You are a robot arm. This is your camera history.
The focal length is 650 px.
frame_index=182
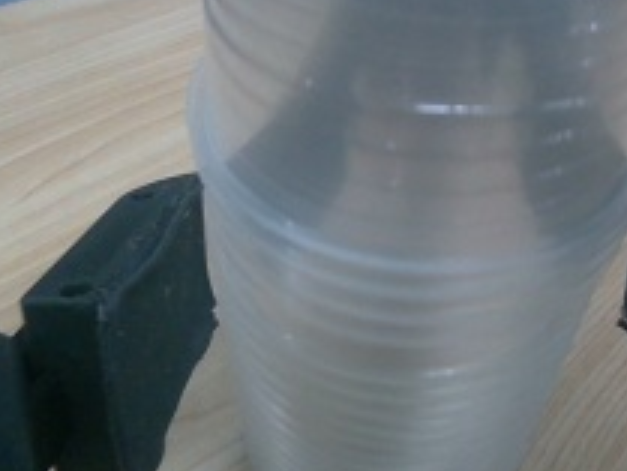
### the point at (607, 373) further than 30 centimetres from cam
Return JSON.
{"estimate": false}

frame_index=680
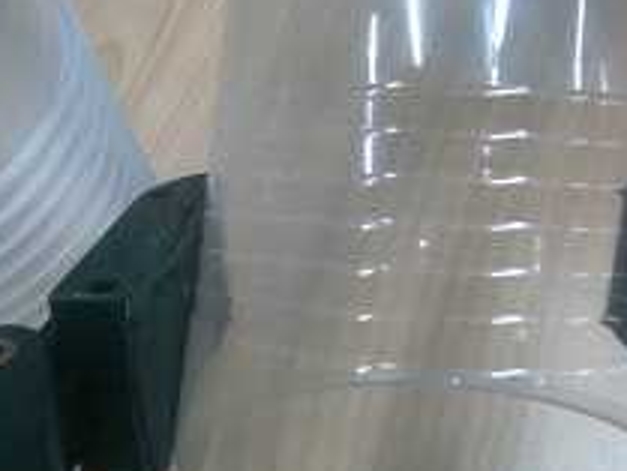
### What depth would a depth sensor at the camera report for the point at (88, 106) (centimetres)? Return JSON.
{"estimate_cm": 11.5}

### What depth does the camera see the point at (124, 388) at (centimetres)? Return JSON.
{"estimate_cm": 7.4}

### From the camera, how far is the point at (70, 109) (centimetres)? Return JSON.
{"estimate_cm": 10.9}

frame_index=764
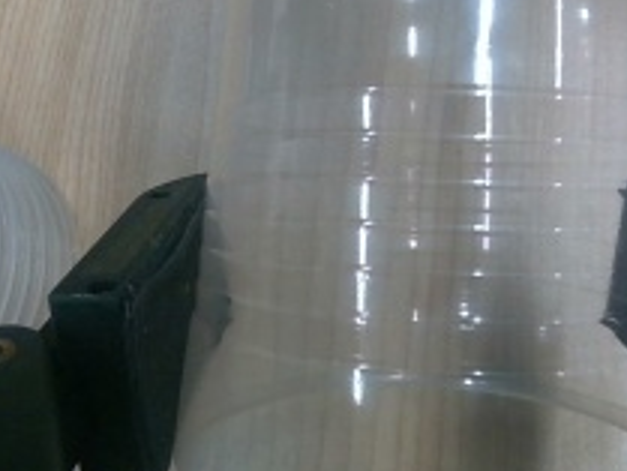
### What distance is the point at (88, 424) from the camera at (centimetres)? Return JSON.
{"estimate_cm": 7.8}

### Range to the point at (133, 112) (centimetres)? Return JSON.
{"estimate_cm": 16.5}

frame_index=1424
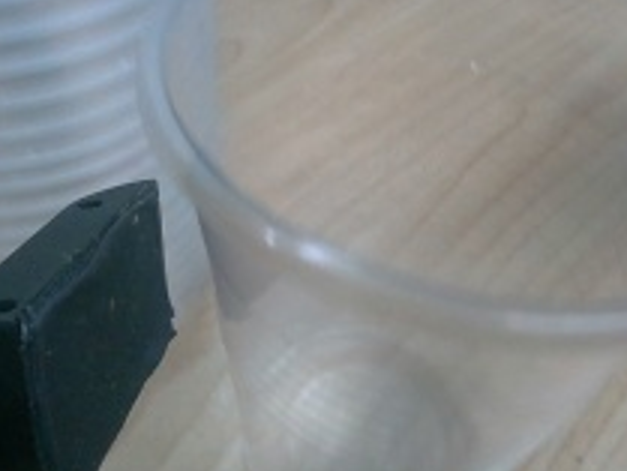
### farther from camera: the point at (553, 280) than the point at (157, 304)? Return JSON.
{"estimate": true}

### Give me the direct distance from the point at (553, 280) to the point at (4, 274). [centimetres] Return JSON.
{"estimate_cm": 13.8}

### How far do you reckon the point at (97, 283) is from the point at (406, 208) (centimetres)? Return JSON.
{"estimate_cm": 11.9}

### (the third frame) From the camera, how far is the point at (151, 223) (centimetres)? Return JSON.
{"estimate_cm": 9.0}

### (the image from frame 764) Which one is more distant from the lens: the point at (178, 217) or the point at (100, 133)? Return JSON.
{"estimate": "point at (100, 133)"}

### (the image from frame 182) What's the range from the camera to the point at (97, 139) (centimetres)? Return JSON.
{"estimate_cm": 25.9}

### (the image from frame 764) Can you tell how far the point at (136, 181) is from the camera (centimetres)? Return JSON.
{"estimate_cm": 16.1}

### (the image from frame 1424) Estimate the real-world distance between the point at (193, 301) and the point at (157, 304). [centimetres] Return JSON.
{"estimate_cm": 6.1}

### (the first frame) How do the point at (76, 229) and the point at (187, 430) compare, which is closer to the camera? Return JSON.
{"estimate": "point at (187, 430)"}

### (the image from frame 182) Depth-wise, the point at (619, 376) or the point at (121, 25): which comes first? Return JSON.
{"estimate": "point at (619, 376)"}

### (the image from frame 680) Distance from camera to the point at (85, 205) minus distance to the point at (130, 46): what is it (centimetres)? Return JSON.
{"estimate_cm": -11.9}

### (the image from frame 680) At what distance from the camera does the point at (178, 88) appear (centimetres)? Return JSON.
{"estimate_cm": 22.4}

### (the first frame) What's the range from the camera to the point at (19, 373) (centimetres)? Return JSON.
{"estimate_cm": 6.7}

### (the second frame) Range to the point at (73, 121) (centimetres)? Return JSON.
{"estimate_cm": 11.1}

